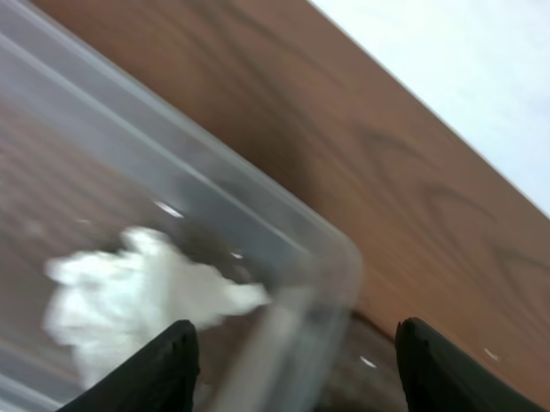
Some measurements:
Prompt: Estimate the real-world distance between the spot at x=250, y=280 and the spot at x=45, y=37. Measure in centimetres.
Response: Looks like 18 centimetres.

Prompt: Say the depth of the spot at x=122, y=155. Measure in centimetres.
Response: I'd estimate 25 centimetres.

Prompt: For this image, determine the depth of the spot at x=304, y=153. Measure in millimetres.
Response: Approximately 330 millimetres.

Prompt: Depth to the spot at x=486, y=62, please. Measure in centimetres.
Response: Maybe 35 centimetres.

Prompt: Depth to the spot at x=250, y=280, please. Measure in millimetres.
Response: Approximately 270 millimetres.

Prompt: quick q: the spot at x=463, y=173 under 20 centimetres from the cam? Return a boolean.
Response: False

